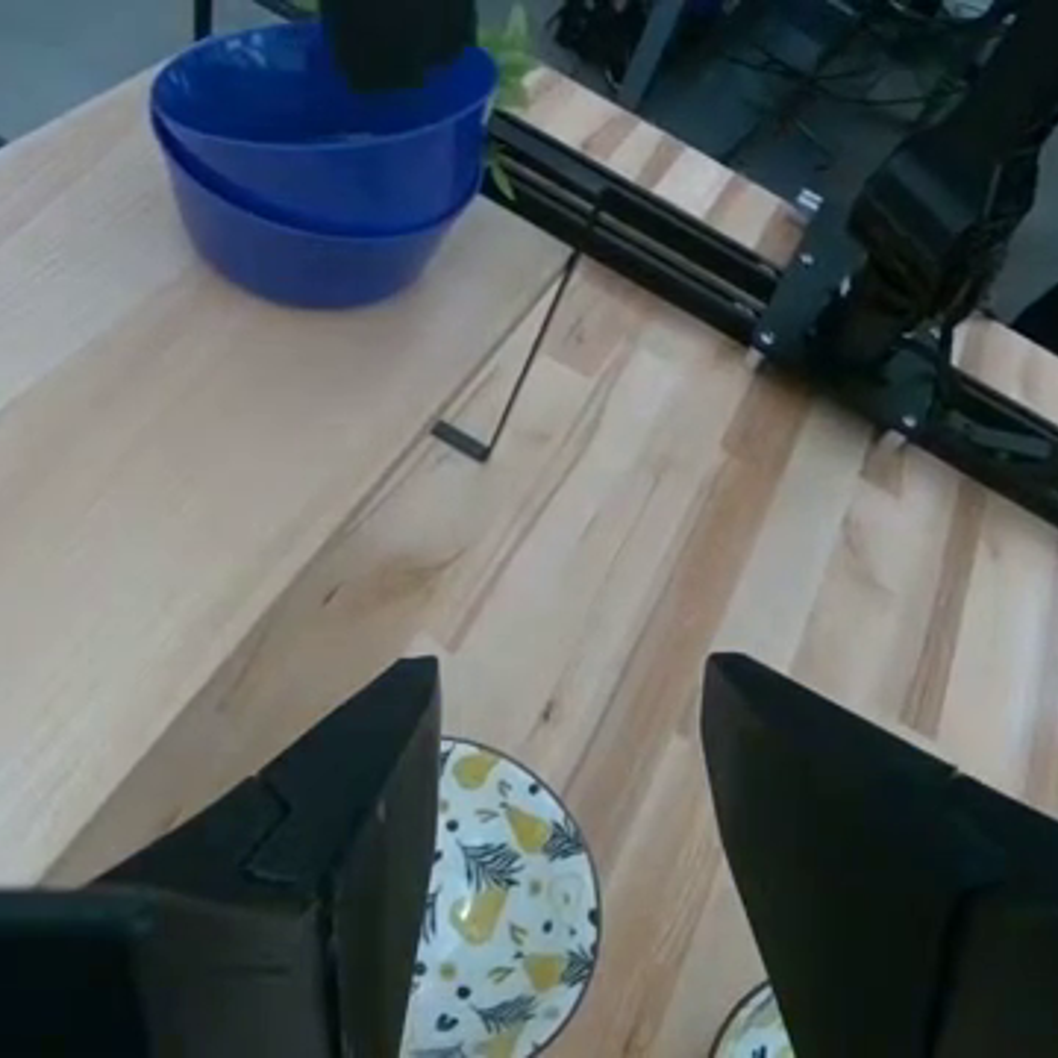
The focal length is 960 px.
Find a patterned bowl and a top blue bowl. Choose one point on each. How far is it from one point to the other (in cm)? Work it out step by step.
Patterned bowl: pixel (509, 909), depth ≈ 38.4 cm
Top blue bowl: pixel (354, 163), depth ≈ 31.2 cm
Gap in the image plane ≈ 27.9 cm
Depth gap = 38.4 - 31.2 = 7.2 cm
Distance = sqrt(gap in the image plane^2 + depth gap^2) = sqrt(27.9^2 + 7.2^2) = 28.8 cm
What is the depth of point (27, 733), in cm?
24.7
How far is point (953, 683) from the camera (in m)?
0.543
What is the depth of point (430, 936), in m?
0.381
